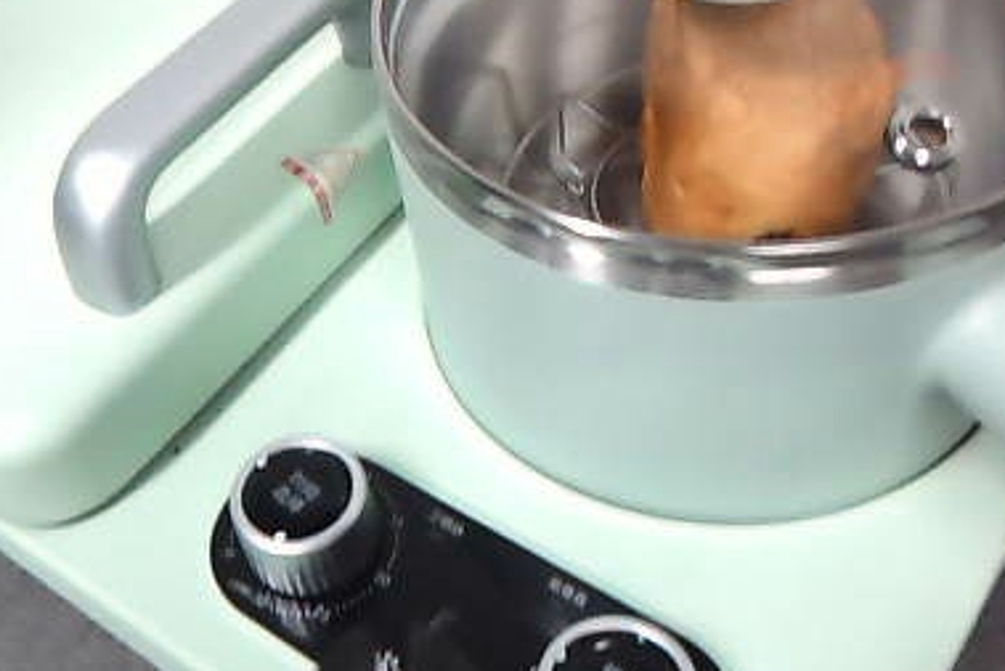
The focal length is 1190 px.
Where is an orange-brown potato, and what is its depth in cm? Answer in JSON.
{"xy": [770, 96], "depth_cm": 25.1}
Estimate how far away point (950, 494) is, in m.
0.277
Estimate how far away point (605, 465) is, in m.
0.275
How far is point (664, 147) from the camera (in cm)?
27.2
